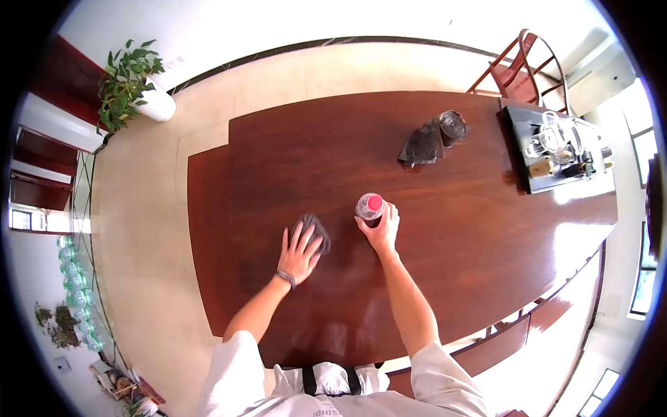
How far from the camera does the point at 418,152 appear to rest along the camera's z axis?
0.55 metres

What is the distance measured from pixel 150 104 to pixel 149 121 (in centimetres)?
33.4

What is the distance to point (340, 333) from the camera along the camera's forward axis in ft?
2.27

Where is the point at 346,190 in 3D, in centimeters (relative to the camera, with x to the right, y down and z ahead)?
(2.9, -4.8, 61.1)

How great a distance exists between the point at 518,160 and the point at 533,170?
0.08 m

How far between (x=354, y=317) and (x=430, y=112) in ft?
2.64

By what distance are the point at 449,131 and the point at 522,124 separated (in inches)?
19.72

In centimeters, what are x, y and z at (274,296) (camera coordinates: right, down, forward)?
(-14.6, 21.3, 46.5)

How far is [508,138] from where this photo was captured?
61.3cm

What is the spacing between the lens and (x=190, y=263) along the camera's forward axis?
1560mm

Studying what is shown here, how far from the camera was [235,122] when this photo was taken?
63.2 cm

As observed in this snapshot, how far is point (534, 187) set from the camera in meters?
0.54

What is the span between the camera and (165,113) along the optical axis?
1.36 meters

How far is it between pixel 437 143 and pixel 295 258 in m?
0.48

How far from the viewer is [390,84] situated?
142.1cm

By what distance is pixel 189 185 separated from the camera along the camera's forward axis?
88.2 centimetres

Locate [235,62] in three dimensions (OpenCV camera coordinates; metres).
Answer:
(-0.898, -1.298, 1.446)
